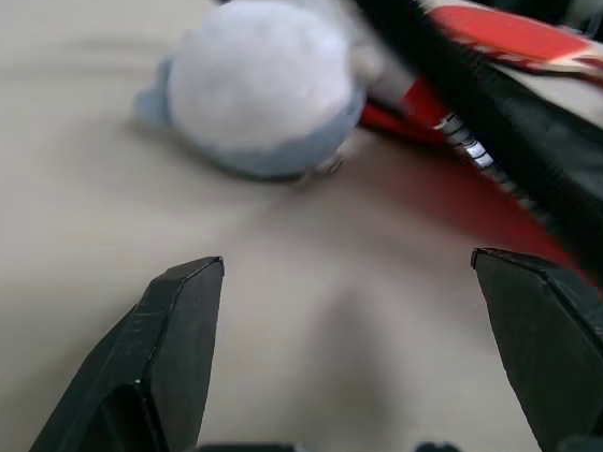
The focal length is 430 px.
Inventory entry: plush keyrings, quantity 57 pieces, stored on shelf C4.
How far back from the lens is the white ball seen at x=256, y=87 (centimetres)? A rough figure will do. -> 14
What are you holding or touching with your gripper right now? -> Nothing; your gripper's jaws are open and empty.
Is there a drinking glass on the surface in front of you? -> No, there is no drinking glass in view.
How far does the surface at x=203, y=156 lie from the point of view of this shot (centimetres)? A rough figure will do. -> 18
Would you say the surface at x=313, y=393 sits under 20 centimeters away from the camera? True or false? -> true
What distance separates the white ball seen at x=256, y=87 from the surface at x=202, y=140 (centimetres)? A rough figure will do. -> 3
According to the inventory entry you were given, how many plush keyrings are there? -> The entry lists 57 pieces.
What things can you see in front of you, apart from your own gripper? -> A round white and blue-grey plush, a black and red item with a zipper, and a pale surface.
